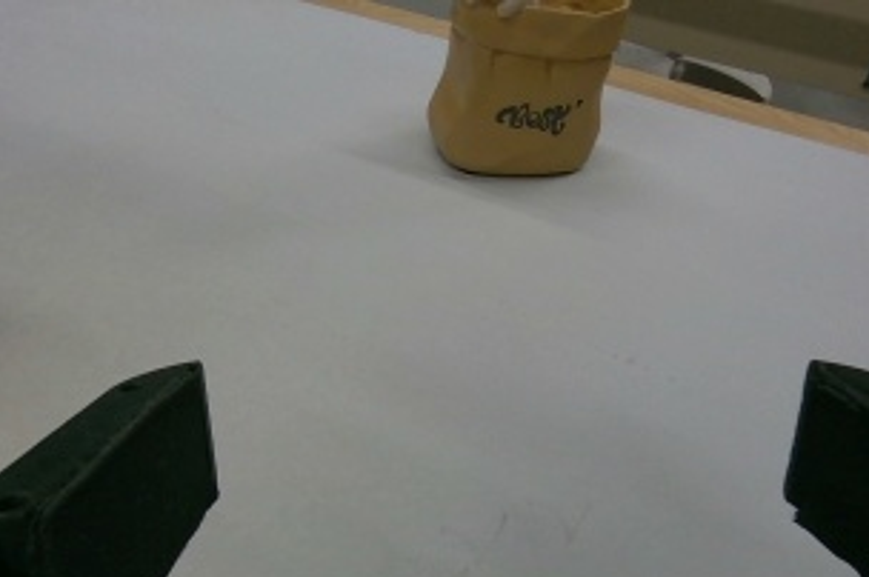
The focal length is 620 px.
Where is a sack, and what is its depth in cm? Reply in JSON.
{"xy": [515, 107], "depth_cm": 27.2}
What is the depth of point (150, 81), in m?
0.34
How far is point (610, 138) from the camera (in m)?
0.34
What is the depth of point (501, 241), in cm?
26.3
